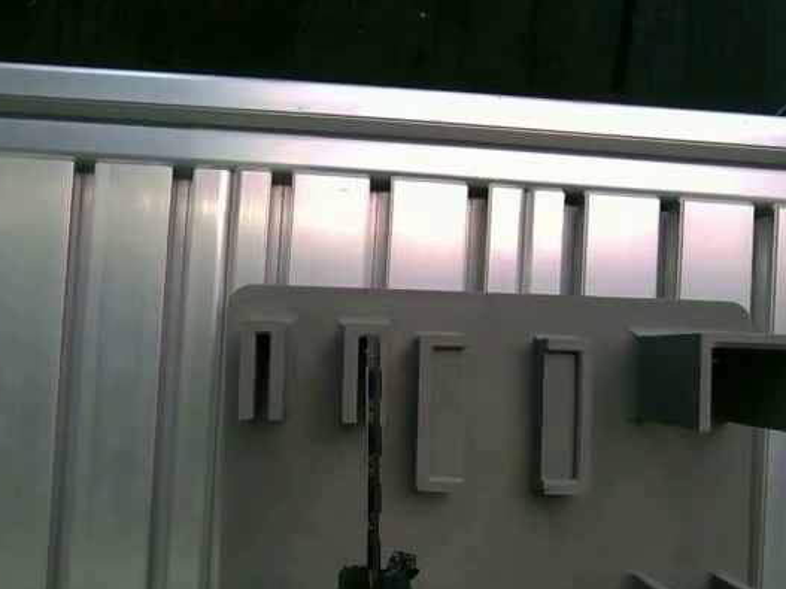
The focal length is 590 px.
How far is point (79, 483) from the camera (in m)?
0.231
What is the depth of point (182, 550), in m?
0.232
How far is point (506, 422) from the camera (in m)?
0.229
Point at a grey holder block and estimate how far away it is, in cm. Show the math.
Position in the image: (561, 357)
Edges: (560, 494), (564, 338)
Span in the image = √((564 − 560)² + (494 − 338)²) = 156 px
Real span ≈ 5.8 cm
Distance = focal length × real span / span in the image = 590 × 5.8 / 156 = 21.9 cm
